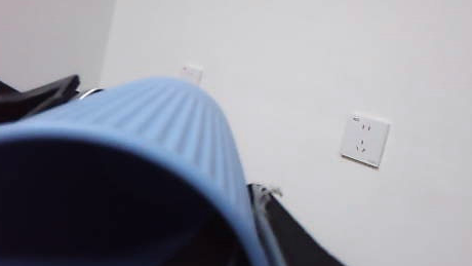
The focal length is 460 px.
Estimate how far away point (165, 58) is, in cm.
115.8
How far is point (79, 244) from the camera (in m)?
0.156
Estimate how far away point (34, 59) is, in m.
1.093
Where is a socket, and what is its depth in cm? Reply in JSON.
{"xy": [364, 138], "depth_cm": 90.1}
